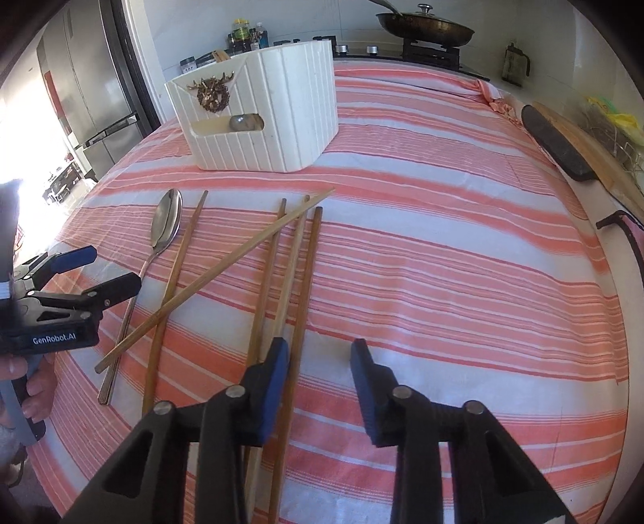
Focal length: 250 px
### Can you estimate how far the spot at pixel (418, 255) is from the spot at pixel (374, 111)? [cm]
28.2 cm.

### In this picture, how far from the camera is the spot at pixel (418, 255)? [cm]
15.8 cm.

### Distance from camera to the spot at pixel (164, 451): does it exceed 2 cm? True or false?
True.

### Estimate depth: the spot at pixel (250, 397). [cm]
7.5 cm.

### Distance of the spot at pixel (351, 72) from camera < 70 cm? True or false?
True.

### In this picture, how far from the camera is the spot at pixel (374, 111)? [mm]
307 mm.

